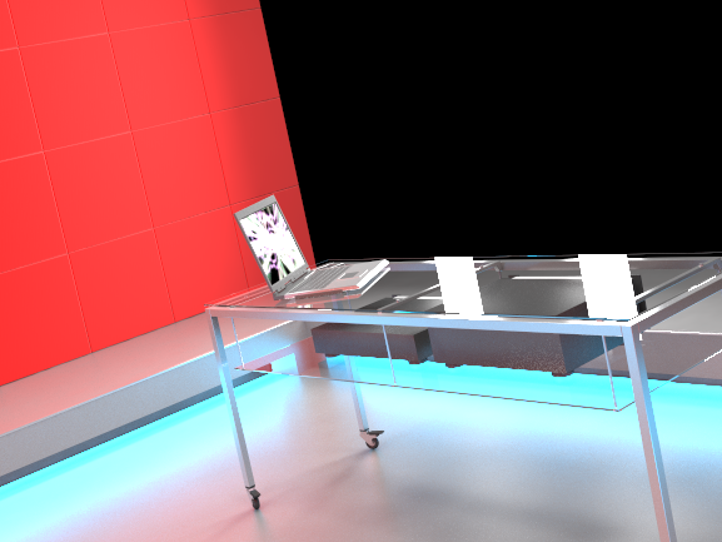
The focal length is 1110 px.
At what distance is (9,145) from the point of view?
5003mm

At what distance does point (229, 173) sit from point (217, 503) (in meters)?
2.51

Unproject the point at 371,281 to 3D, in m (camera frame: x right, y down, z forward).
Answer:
(0.03, 0.03, 3.34)

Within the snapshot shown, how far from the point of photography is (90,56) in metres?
5.29

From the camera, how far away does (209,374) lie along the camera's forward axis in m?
4.81

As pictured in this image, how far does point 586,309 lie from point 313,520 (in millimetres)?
1314

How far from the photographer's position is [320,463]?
392 cm

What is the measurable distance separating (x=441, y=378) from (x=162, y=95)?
3.12 metres

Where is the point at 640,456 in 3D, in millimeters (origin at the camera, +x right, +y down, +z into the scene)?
(833, 555, 3472)

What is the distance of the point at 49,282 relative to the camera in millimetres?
5145

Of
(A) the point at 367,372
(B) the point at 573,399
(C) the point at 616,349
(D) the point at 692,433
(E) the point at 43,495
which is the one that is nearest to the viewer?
(B) the point at 573,399

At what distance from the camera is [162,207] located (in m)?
5.58

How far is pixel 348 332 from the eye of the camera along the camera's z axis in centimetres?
328

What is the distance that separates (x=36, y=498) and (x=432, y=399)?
5.11 feet

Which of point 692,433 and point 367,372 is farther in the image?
point 692,433

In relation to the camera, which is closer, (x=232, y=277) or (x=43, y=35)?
(x=43, y=35)

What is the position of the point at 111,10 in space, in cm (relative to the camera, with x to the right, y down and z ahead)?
(-123, -129, 537)

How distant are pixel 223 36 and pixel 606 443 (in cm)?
322

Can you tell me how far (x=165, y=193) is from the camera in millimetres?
5589

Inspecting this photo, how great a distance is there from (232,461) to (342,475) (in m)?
0.54

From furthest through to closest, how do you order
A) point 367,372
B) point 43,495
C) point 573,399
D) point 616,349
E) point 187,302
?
point 187,302, point 43,495, point 367,372, point 616,349, point 573,399

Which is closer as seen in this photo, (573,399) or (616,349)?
(573,399)

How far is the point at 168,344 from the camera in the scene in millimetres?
5140
